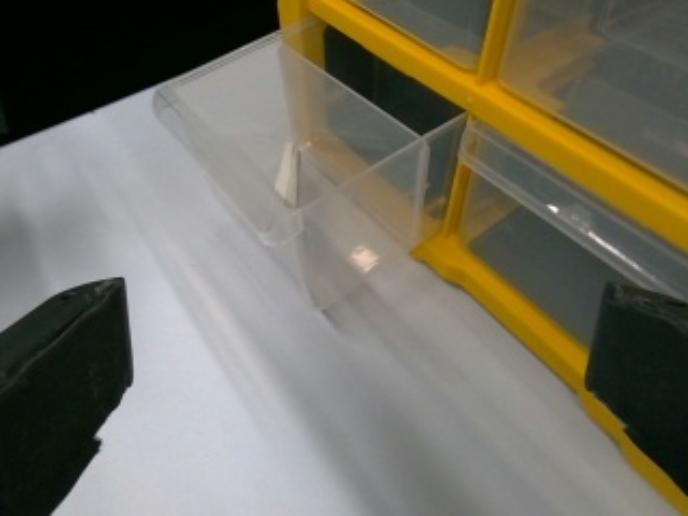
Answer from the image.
Checking the spot at column 613, row 452 against the drawer located at column 308, row 162, the farther from the camera turns out to be the drawer located at column 308, row 162.
Between the spot at column 493, row 486 and the spot at column 579, row 151, the lens is nearest to the spot at column 579, row 151.
The actual distance between the drawer located at column 308, row 162 and the spot at column 626, row 138 is close to 20cm.
Relative to the camera, the spot at column 192, row 80 sits at a depth of 23cm.
The distance from the camera to the spot at column 643, row 213 is 15cm.
In this photo, of the spot at column 67, row 357 and the spot at column 626, row 138, the one closer to the camera is the spot at column 67, row 357.
